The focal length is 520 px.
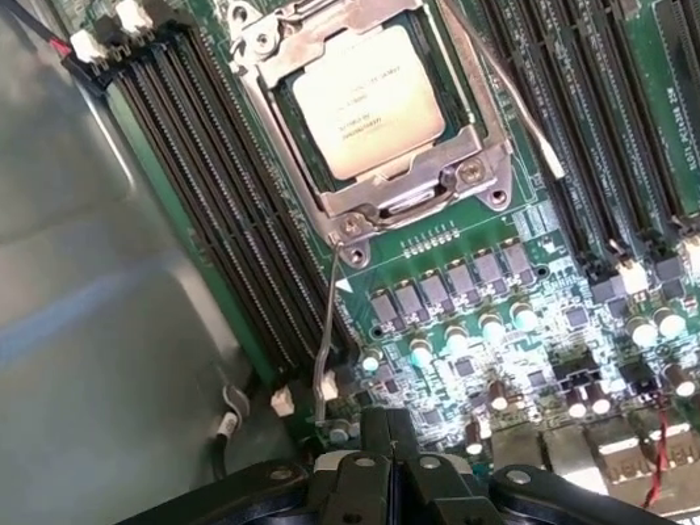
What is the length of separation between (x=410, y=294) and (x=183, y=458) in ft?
0.326

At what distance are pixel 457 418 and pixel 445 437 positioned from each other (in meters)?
0.011

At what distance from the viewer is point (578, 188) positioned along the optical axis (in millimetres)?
177

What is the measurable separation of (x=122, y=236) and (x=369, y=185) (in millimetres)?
90

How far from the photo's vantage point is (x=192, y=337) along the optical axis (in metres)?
0.203

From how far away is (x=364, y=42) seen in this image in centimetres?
17.2

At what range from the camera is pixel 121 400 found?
0.517 ft

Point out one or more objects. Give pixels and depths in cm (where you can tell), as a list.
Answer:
- cpu (368, 101): 17.7 cm
- thin wire lever (326, 339)

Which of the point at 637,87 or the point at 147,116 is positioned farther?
the point at 147,116

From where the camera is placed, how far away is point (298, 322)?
213 millimetres

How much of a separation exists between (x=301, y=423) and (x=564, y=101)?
16.5 centimetres

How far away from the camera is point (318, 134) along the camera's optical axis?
183mm

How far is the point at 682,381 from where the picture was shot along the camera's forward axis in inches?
7.24

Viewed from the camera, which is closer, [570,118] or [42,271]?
[42,271]

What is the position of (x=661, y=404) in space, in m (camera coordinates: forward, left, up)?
(0.185, -0.113, -0.052)

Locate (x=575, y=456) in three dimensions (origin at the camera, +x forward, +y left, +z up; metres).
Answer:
(0.190, -0.084, -0.072)

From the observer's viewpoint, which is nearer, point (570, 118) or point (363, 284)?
point (570, 118)

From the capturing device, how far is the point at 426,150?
0.179m
